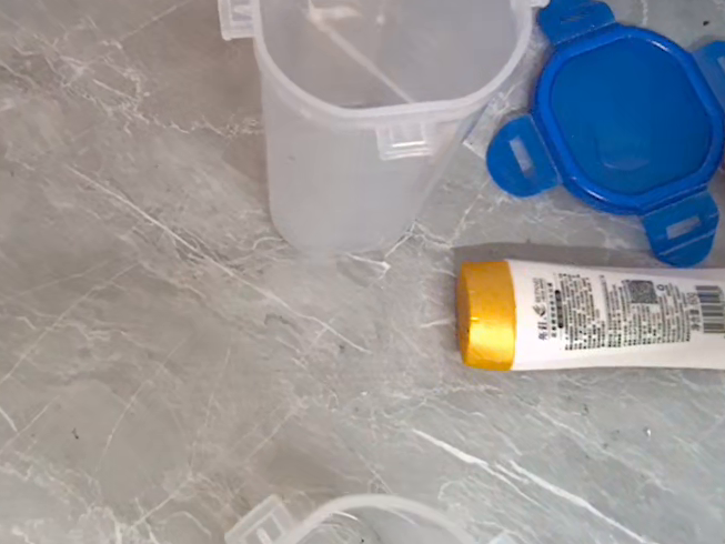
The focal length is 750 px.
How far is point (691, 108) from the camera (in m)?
0.340
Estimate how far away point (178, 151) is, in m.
0.339
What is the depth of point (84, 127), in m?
0.341
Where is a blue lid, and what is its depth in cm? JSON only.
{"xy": [617, 134], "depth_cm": 33.8}
